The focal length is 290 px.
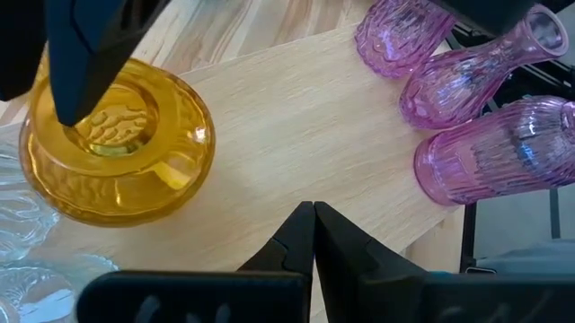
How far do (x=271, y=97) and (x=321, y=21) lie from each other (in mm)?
288

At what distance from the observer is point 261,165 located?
0.701ft

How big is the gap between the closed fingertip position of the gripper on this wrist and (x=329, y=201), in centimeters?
11.6

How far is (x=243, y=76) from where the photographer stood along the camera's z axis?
0.227 metres

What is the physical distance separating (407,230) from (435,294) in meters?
0.221

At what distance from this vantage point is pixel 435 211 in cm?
25.1

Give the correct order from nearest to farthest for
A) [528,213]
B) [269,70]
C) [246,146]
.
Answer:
[246,146] < [269,70] < [528,213]

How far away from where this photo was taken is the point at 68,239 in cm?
16.6

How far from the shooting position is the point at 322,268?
8.7cm

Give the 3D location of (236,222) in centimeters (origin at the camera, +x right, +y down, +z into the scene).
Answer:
(-3.6, 4.0, 19.8)

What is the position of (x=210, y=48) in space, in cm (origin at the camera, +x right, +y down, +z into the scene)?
(-10.4, -15.4, 38.5)

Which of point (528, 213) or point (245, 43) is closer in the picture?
point (245, 43)

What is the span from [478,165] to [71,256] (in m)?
0.272

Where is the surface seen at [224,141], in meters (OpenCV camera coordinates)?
(-0.047, -0.016, 0.210)

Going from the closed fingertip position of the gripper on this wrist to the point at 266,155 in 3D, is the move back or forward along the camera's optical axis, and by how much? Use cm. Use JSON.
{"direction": "forward", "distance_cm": 10.7}

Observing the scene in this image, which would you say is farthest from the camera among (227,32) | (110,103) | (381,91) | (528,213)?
(528,213)

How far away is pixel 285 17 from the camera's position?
43.4 centimetres

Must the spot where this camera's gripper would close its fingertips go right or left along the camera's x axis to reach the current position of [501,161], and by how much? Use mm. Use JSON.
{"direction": "right", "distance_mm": 135}

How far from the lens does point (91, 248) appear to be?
0.552 feet

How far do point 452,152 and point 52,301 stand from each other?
0.826ft

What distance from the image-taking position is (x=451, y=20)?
0.727ft

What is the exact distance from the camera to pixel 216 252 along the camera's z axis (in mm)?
189

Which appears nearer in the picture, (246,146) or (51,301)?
(51,301)

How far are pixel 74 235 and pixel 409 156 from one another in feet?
0.828

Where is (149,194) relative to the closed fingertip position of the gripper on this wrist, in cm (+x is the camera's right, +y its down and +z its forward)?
(-6.4, -0.7, 0.3)

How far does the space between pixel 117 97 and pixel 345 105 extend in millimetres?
184

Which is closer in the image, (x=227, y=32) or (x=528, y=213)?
(x=227, y=32)
